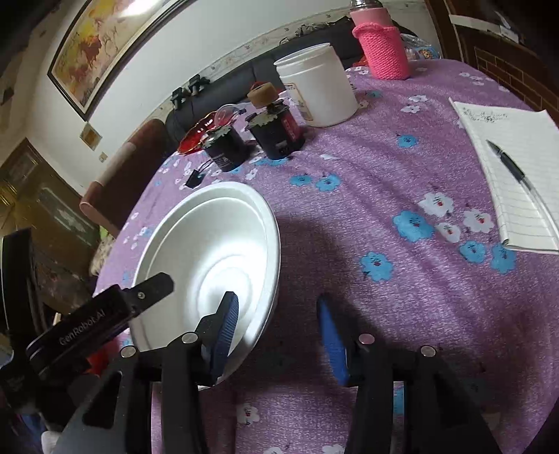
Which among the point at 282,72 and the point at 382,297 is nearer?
the point at 382,297

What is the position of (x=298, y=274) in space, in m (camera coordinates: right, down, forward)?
(0.017, 0.025, 0.156)

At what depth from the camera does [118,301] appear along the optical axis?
0.095 m

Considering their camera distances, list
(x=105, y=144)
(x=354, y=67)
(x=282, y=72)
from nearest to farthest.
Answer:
(x=282, y=72) → (x=354, y=67) → (x=105, y=144)

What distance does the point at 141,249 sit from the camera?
1.076 ft

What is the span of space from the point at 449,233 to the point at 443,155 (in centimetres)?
8.8

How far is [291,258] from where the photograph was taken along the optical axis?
0.166 meters

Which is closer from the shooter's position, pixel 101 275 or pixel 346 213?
pixel 346 213

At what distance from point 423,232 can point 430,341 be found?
0.066m

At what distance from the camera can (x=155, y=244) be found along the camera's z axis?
0.528 feet

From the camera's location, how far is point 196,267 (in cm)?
16.5

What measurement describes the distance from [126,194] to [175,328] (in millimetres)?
1445

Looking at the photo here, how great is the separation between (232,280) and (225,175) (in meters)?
0.207

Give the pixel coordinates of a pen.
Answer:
[513, 167]

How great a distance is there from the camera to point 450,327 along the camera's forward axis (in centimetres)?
8.4

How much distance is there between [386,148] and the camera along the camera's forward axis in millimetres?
180

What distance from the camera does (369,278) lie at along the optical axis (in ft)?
0.423

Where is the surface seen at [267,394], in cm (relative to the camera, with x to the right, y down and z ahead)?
(-0.6, 10.1, 11.5)
